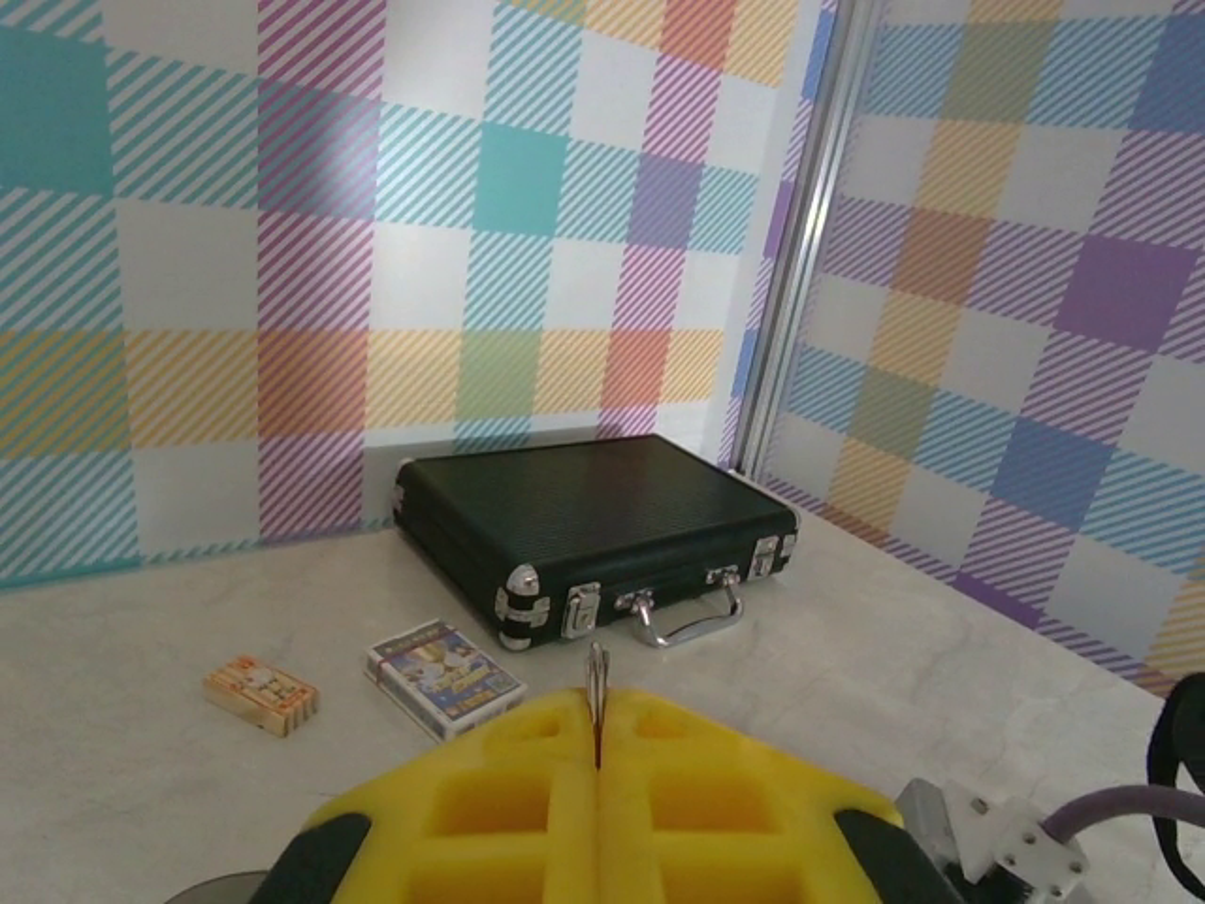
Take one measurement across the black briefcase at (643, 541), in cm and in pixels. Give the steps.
Physical size: about 30.9 cm
Opposite edges: (435, 563), (796, 526)
Size in pixels = sqrt((796 - 435)^2 + (563 - 526)^2) = 363 px
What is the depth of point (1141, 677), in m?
0.663
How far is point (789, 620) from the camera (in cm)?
60.5
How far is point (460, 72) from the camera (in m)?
0.579
